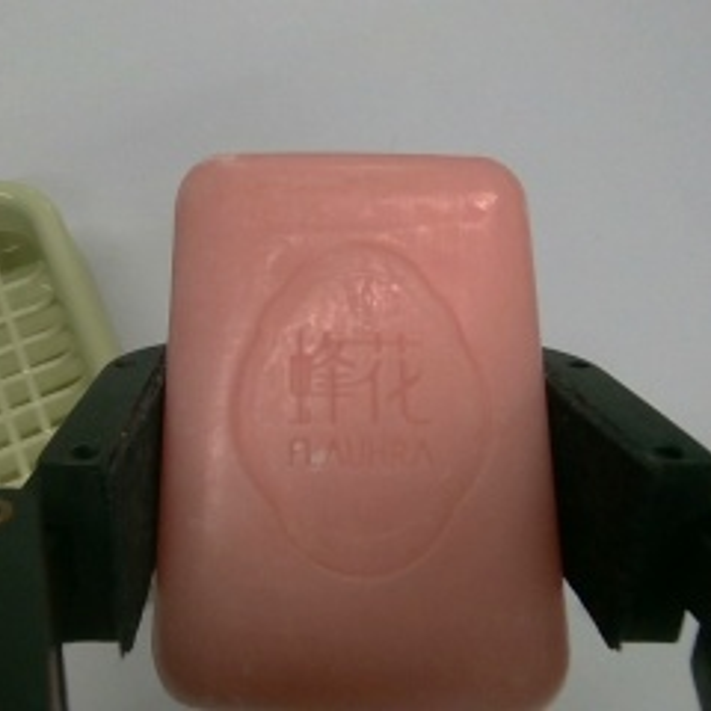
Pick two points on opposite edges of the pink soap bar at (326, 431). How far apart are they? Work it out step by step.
Real size: about 4.9 cm
Edges: (164, 429), (546, 434)
Size in the image = sqrt((546 - 164)^2 + (434 - 429)^2) = 382 px
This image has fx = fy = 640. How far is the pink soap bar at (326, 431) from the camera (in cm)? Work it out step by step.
Depth = focal length * real size / size in the image = 640 * 4.9 / 382 = 8.2 cm
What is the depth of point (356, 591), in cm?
7.5
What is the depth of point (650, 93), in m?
0.25
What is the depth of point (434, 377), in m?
0.08
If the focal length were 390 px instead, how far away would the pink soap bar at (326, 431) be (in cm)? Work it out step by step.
Depth = focal length * real size / size in the image = 390 * 4.9 / 382 = 5.0 cm
